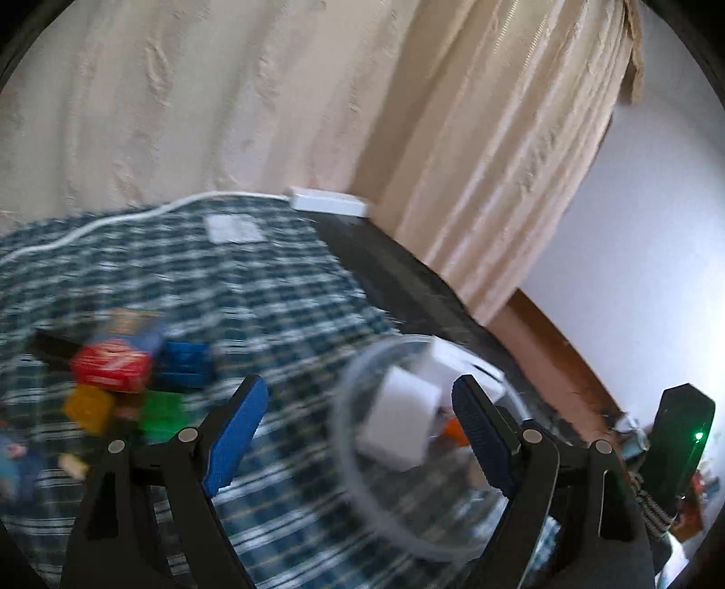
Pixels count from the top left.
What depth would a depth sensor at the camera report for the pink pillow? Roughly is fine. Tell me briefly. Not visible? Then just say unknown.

unknown

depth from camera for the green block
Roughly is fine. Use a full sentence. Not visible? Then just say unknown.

The range from the camera to the green block is 15 cm.

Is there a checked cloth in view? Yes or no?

Yes

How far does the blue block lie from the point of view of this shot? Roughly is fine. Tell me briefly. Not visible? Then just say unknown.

The scene depth at the blue block is 18 cm.

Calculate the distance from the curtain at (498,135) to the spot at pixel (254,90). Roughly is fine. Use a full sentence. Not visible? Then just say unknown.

The Euclidean distance from the curtain at (498,135) to the spot at pixel (254,90) measures 49 cm.

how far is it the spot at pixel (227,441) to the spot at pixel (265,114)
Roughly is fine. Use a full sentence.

The distance of the spot at pixel (227,441) from the spot at pixel (265,114) is about 43 cm.

